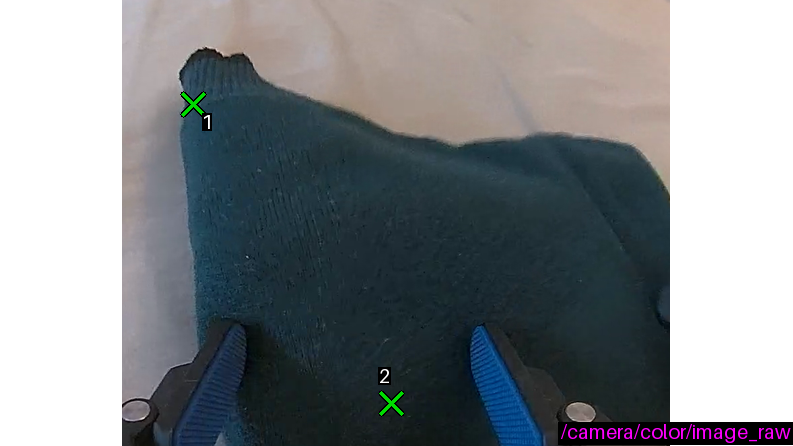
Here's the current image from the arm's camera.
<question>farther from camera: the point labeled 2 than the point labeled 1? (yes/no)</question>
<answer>No</answer>
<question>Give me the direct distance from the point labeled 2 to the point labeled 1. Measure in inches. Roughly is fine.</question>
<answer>6 inches</answer>
